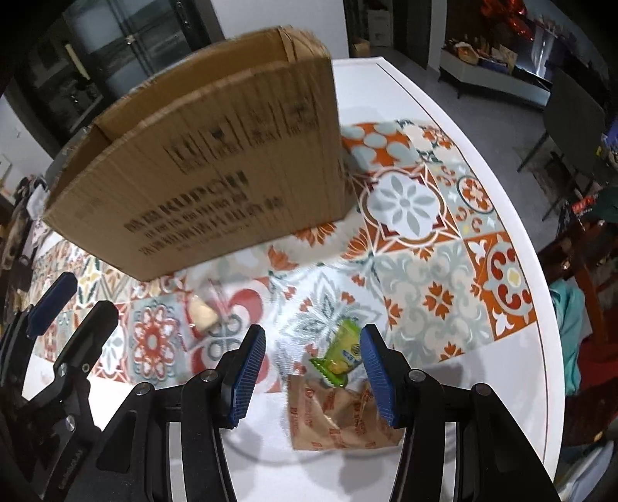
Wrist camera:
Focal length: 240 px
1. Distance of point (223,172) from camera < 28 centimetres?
yes
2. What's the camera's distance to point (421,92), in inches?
~11.4 inches
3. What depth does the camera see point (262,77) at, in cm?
~7.8 centimetres
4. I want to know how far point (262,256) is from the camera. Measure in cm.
~21.2 centimetres
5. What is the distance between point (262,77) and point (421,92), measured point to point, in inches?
~14.2 inches
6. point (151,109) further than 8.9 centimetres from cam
yes
